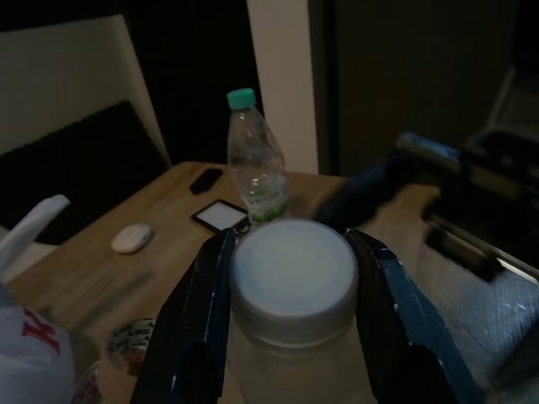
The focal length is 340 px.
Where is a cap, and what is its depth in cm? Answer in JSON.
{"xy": [240, 98], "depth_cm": 38.0}
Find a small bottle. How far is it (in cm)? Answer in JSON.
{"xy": [255, 155], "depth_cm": 39.8}
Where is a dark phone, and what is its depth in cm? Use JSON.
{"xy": [210, 176], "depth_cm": 68.5}
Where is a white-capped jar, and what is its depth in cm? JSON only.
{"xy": [295, 349], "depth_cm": 8.6}
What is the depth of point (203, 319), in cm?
6.9
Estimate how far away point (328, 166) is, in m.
1.012
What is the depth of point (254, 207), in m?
0.433
